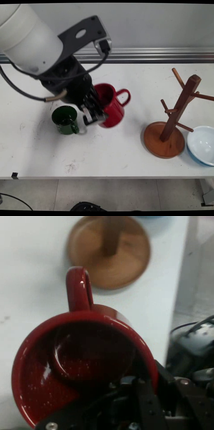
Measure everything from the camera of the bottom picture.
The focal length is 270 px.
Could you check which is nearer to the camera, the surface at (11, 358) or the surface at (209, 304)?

the surface at (11, 358)

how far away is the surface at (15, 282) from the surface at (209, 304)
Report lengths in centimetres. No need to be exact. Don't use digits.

eighty-five centimetres

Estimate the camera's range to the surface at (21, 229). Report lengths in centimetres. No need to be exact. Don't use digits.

forty-nine centimetres

